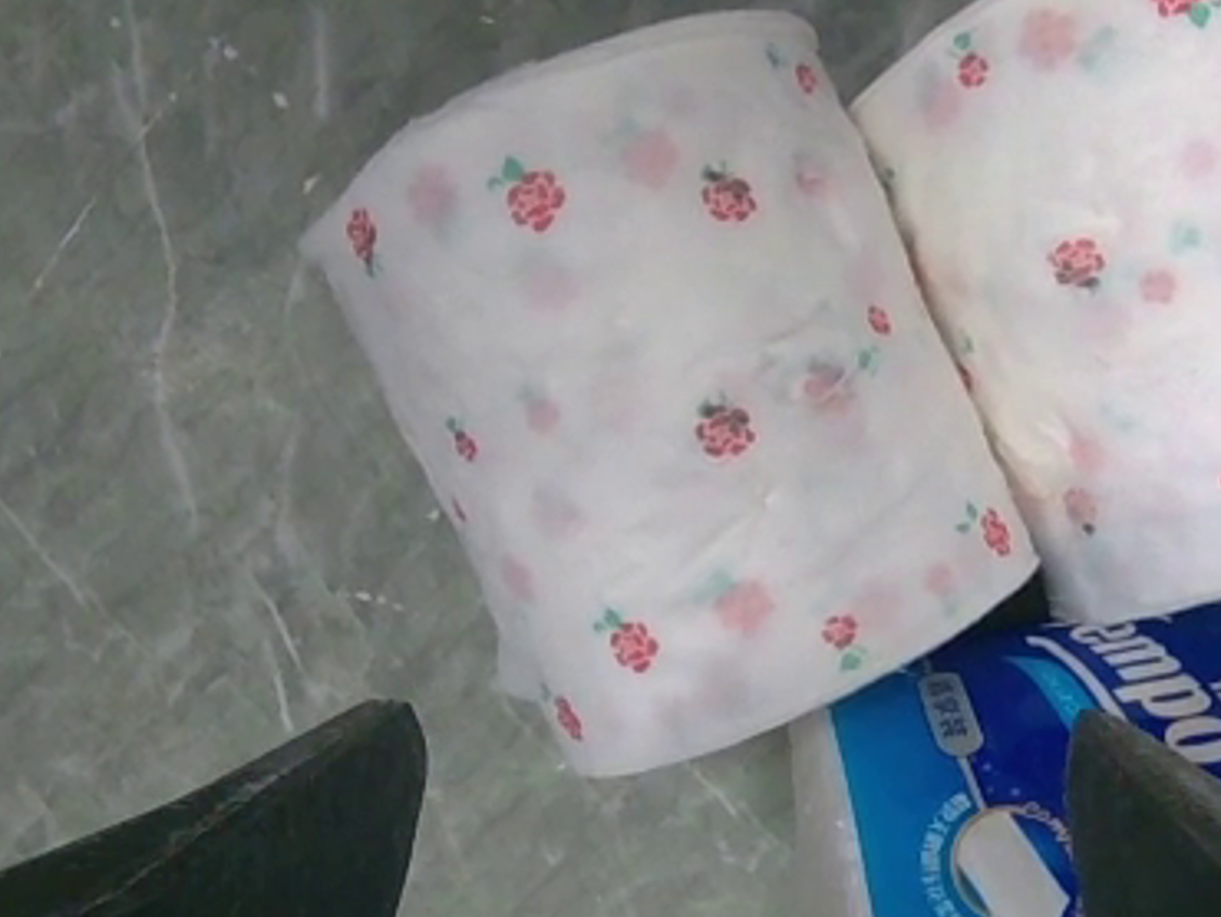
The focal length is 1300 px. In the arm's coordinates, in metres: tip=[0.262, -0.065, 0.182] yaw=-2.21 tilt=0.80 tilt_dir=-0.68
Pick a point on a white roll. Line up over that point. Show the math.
White roll: pixel (1216, 265)
Going straight down, the gripper lands at: (792, 667)
Offset right in the image ≈ 0.071 m
Offset up in the image ≈ 0.068 m
Image right, in the arm's axes = (cos(yaw), sin(yaw)) = (cos(-2.21), sin(-2.21)) = (-0.597, -0.803)
Image up, in the arm's axes = (-sin(yaw), cos(yaw)) = (0.803, -0.597)
Move = offset right × image right + offset up × image up = 0.071 × (-0.597, -0.803) + 0.068 × (0.803, -0.597) = (0.012, -0.098) m
Target = tip + move = (0.262, -0.065) + (0.012, -0.098) = (0.274, -0.163) m
Distance to move = √(0.012² + (-0.098)²) = 0.099 m
Lined up before moving (within 0.02 m)? 0.099 ≥ 0.02, so no
